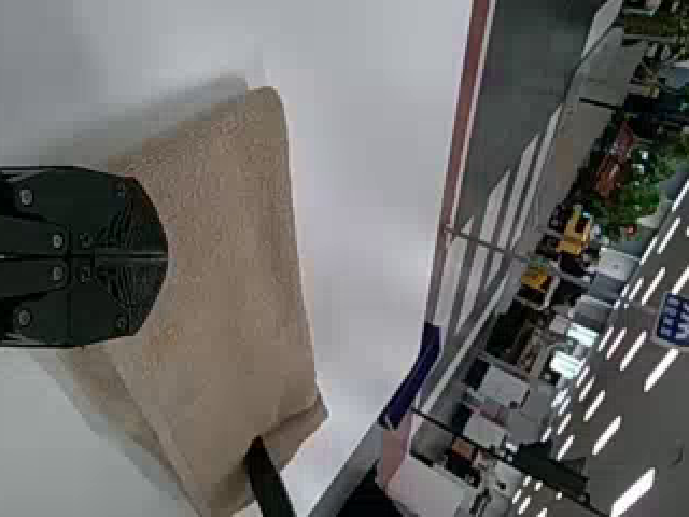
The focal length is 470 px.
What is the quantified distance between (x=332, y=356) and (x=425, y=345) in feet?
6.056

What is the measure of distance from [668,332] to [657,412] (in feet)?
12.213

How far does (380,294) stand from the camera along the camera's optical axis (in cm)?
62.7

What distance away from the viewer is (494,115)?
3569mm

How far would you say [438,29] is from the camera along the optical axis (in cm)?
46.9

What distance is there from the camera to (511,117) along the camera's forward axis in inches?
157.28

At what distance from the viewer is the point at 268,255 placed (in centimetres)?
33.7

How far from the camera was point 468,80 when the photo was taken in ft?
9.372

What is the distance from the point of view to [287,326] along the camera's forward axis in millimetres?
395

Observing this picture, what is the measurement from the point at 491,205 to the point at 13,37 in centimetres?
472.7

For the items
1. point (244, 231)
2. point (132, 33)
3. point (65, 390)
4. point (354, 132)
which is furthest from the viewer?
point (354, 132)

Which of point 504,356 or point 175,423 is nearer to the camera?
point 175,423

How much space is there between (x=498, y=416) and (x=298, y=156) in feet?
29.323

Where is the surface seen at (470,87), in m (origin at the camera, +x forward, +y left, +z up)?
(2.934, -0.782, 1.069)

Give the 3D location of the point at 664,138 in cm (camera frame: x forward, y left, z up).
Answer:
(898.4, -601.4, 225.6)

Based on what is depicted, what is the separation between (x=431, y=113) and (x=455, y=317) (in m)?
4.980

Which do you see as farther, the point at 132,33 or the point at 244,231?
the point at 244,231

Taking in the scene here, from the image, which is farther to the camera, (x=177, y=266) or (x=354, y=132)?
(x=354, y=132)

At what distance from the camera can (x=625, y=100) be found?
7.808 meters

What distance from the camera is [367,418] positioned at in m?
0.825

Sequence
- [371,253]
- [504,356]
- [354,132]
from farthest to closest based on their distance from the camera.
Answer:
[504,356] > [371,253] > [354,132]

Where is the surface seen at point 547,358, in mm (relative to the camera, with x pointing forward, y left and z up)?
(8809, -3764, -1861)

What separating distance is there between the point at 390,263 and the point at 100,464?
41.1 centimetres
